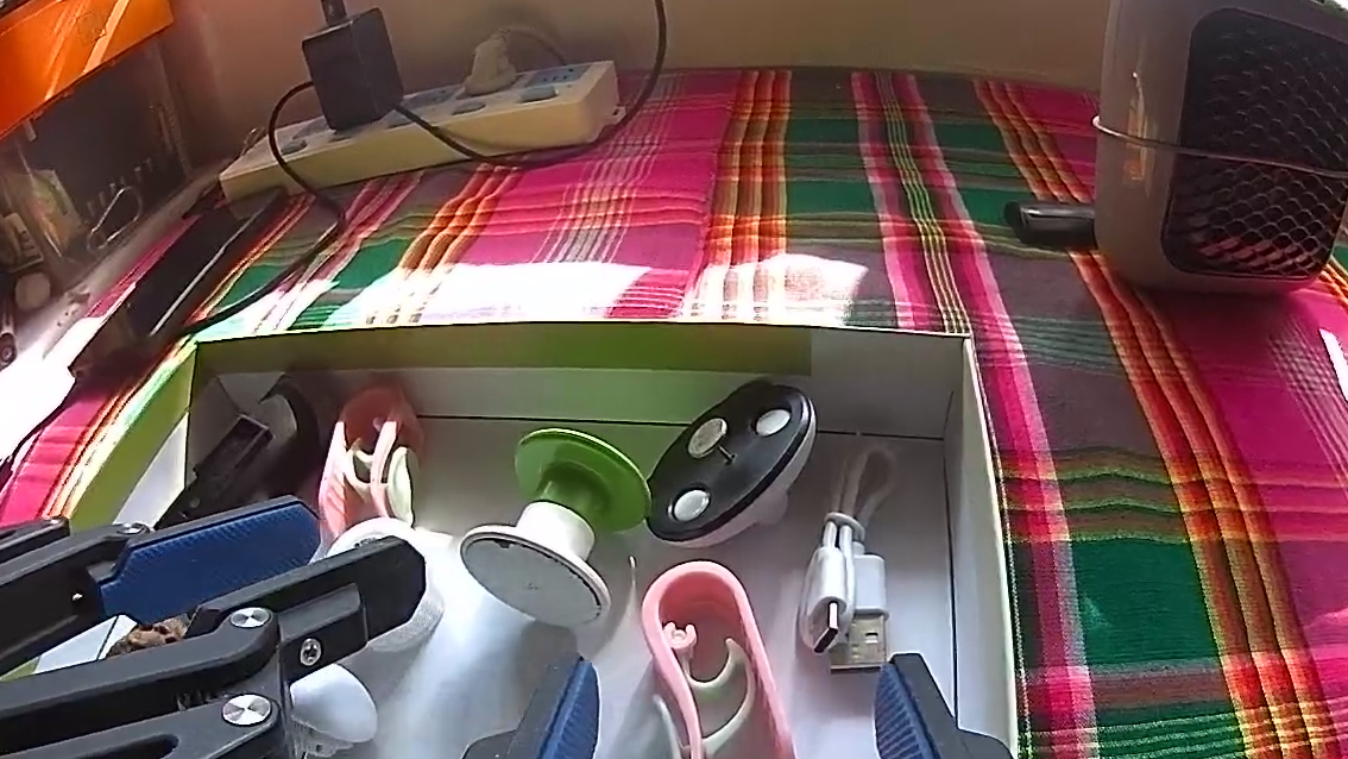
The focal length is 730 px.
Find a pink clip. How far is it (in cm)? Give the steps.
Position in the image: (698, 591)
Edge pixels: (658, 701), (770, 673)
Span in pixels = √((770 - 658)² + (701 - 673)²) = 115 px
True span ≈ 2.2 cm
Distance = focal length · true span / span in pixels = 730 · 2.2 / 115 = 14.0 cm
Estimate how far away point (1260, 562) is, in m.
0.158
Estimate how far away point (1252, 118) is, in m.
0.171
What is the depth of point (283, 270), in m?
0.296
